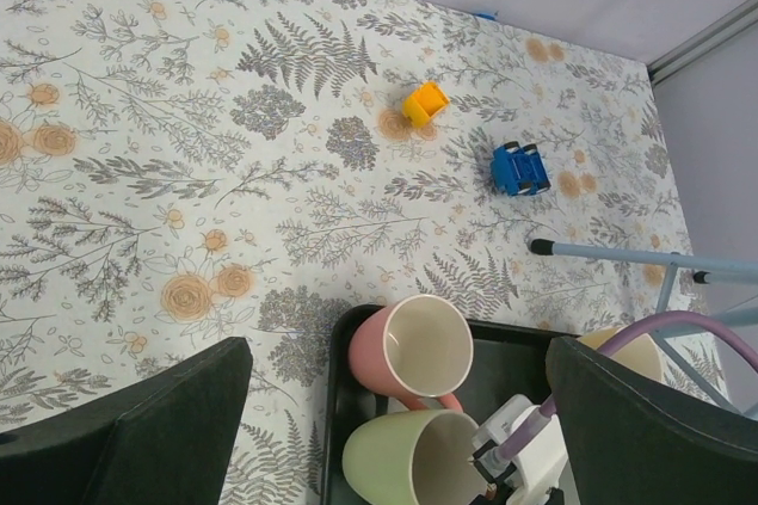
Operator: Pushing the blue toy car from its left side in the image, would it travel toward the middle or the edge of the photo?
A: the middle B: the edge
Robot: B
Operator: Suppose a cable pulls the pale green ceramic mug at (408,461) and the blue toy car toward the lens at the same speed. Does the pale green ceramic mug at (408,461) arrive first?
A: no B: yes
Robot: B
Operator: Moving the blue toy car away from the photo's centre by pulling: which side is the puller on, left or right?
A: right B: left
Robot: A
Operator: Rebuilding this photo as paper cutout layers, should the pale green ceramic mug at (408,461) be placed in front of the blue toy car?
A: yes B: no
Robot: A
Operator: If pixels are streamed from the bottom row upward, does the pale green ceramic mug at (408,461) arrive after the pink glazed mug at (412,343)?
A: yes B: no
Robot: B
